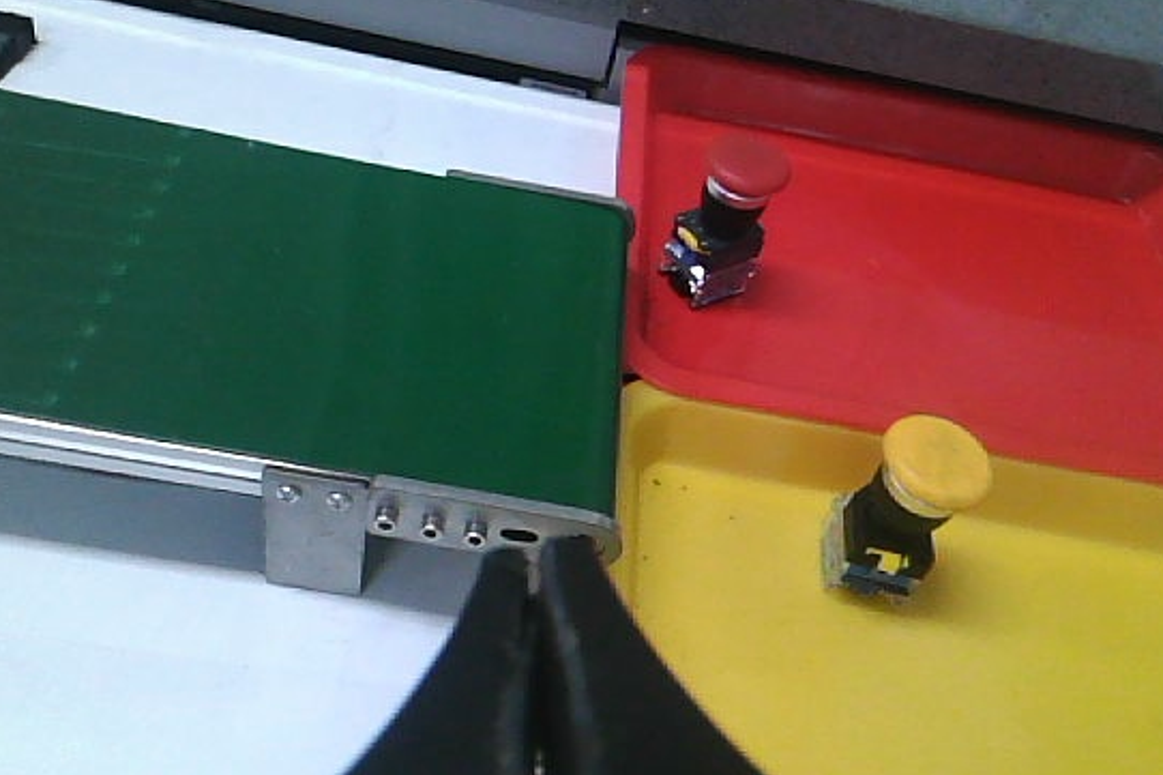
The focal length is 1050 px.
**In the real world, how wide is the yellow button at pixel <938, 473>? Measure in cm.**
approx. 3.5 cm

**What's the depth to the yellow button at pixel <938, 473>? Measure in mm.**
approx. 355 mm

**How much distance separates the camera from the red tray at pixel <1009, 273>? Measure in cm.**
approx. 55.1 cm

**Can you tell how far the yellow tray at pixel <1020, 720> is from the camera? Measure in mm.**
approx. 383 mm

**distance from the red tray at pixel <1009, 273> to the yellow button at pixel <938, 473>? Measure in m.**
approx. 0.239 m

